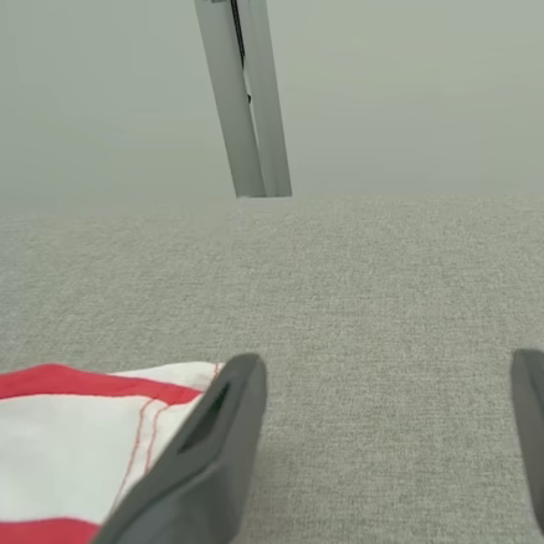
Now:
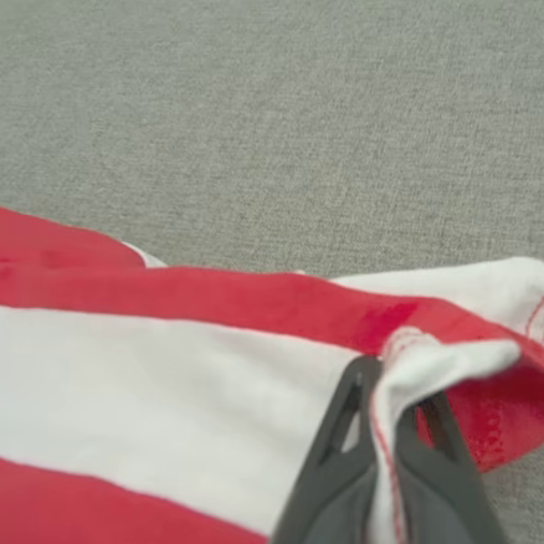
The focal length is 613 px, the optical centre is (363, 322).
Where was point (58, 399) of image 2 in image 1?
out of view
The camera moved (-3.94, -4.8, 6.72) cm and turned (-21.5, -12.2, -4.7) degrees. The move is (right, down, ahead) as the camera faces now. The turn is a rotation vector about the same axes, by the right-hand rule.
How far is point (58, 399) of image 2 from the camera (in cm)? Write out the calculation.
Same point in image 1: out of view, so can't triangulate
Depth ≈ 13.1 cm
